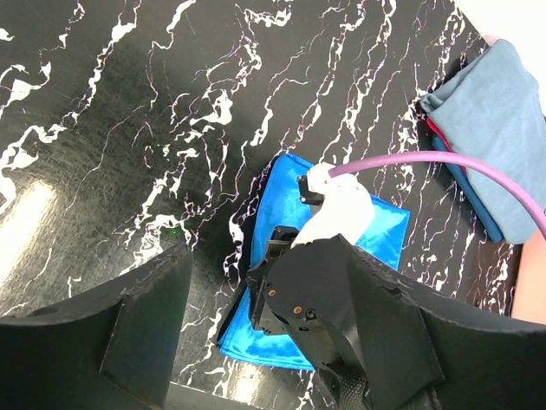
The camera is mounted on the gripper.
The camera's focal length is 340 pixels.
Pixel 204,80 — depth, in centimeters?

approx. 38 cm

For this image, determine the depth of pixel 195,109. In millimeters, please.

approx. 372 mm

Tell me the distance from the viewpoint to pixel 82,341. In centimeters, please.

approx. 6 cm

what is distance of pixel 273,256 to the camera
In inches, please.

approx. 11 in

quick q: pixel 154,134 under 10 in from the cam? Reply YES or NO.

NO

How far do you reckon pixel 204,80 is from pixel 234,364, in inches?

approx. 13 in

